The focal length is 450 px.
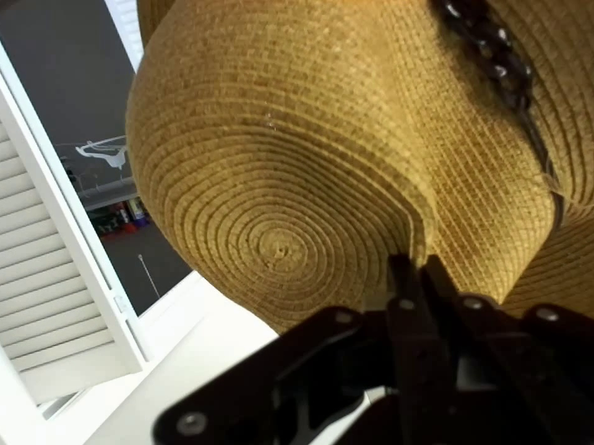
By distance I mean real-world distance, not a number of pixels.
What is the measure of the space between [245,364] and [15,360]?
1.104m

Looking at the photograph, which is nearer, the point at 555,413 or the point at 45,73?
the point at 555,413

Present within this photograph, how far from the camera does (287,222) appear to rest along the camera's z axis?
0.167 meters

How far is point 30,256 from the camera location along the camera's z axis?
912mm

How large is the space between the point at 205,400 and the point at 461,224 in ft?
0.397

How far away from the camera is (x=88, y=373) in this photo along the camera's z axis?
1.034 metres

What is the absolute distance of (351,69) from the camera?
0.142 meters

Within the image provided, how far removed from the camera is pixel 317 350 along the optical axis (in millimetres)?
105

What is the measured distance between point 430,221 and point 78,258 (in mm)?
897

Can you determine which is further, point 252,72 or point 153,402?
point 153,402

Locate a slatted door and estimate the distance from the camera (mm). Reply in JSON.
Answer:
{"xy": [12, 229], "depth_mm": 891}

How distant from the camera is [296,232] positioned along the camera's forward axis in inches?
6.66

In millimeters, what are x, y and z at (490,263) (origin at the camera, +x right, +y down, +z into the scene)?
(78, 17, 177)

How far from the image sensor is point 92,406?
111.3 cm

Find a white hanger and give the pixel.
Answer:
(113, 158)

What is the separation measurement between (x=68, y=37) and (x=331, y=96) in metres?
2.067

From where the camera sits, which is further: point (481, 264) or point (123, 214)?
point (123, 214)

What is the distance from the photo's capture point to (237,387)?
0.310ft

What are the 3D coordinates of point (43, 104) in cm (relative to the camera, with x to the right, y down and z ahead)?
(-97.6, -45.8, 185.0)
